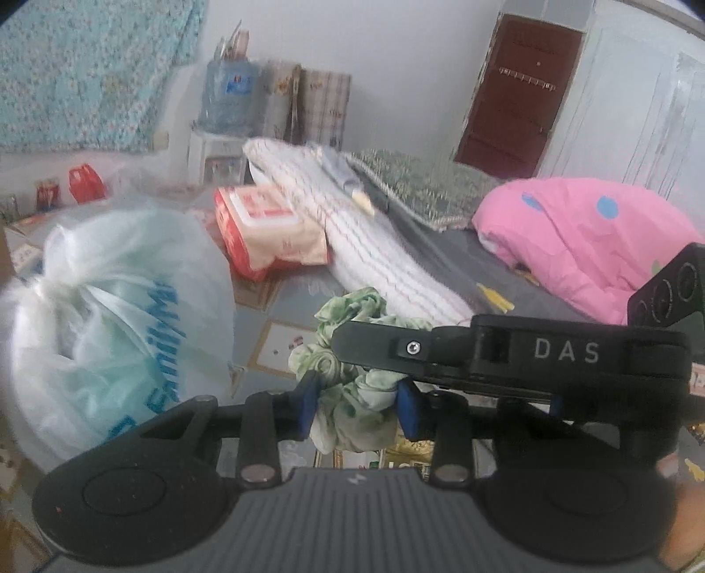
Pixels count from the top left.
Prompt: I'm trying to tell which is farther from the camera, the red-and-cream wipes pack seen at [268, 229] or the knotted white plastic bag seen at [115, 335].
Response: The red-and-cream wipes pack.

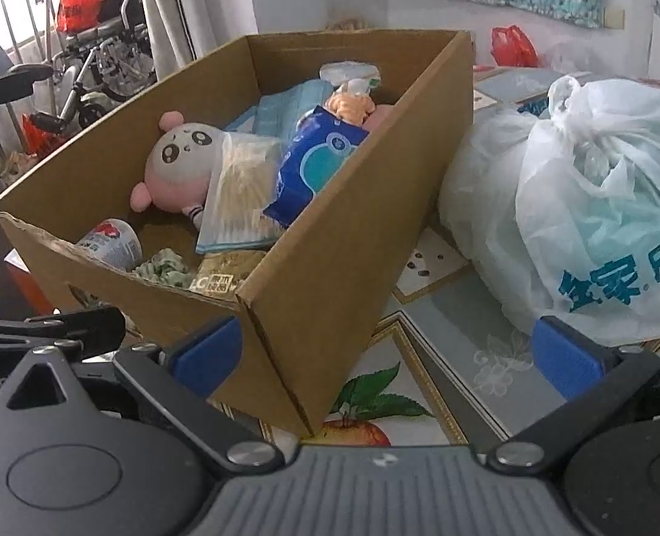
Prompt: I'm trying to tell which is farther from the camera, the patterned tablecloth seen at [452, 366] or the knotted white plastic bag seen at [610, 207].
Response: The patterned tablecloth.

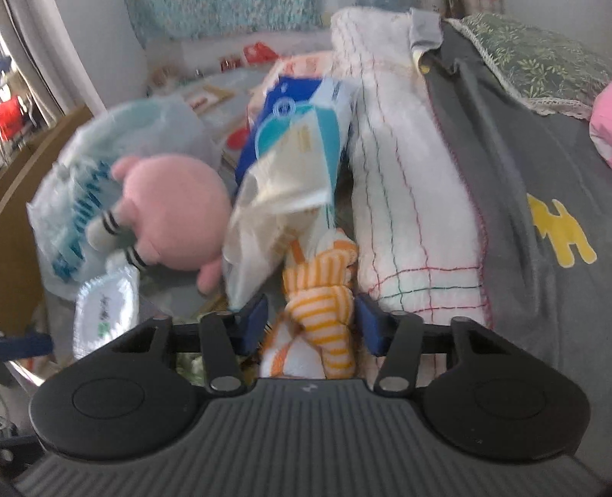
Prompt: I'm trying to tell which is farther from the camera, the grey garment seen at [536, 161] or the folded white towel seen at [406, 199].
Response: The grey garment.

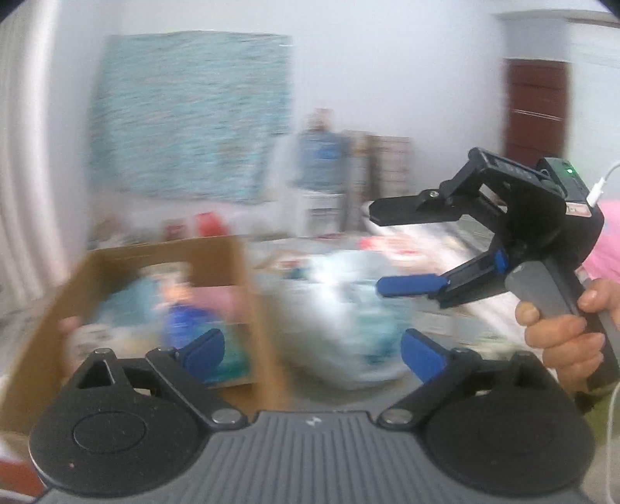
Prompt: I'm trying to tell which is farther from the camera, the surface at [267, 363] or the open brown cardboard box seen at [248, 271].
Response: The open brown cardboard box seen at [248, 271].

